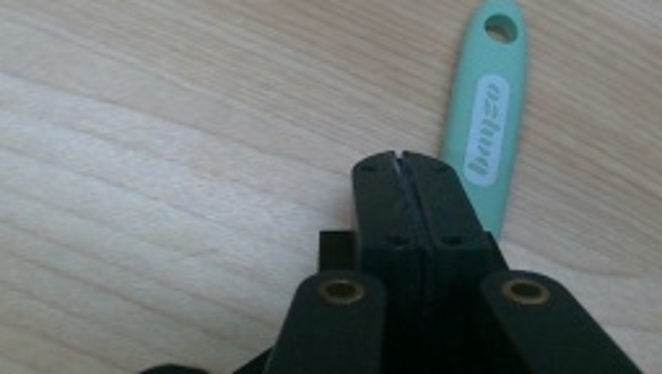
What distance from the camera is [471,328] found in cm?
7.6

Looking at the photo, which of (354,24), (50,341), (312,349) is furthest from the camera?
(354,24)

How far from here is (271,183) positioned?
11.5 cm

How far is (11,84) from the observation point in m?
0.12

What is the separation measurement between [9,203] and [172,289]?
0.04m

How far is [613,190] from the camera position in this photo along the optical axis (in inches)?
4.75

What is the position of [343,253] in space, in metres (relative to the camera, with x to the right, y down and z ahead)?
(0.002, 0.010, 0.087)

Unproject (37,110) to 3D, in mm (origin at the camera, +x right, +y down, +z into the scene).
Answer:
(-59, -16, 115)

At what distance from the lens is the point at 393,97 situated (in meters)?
0.12

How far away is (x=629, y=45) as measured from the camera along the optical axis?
13.0 centimetres

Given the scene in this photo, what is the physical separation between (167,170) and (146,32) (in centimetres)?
3.1

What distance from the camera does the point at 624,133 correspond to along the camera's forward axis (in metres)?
0.12

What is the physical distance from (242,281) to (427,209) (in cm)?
4.4

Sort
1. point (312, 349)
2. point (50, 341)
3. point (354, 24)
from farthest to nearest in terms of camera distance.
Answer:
point (354, 24) → point (50, 341) → point (312, 349)

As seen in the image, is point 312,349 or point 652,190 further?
point 652,190

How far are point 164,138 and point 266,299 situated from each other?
3.9 centimetres

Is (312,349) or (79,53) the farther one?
(79,53)

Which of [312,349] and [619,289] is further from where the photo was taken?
[619,289]

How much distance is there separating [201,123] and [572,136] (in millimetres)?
81

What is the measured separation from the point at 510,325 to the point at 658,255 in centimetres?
7.3

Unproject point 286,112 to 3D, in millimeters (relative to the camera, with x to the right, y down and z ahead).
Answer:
(-9, -16, 119)

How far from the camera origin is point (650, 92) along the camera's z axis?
0.417 feet

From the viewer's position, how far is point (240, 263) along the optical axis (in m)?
0.11
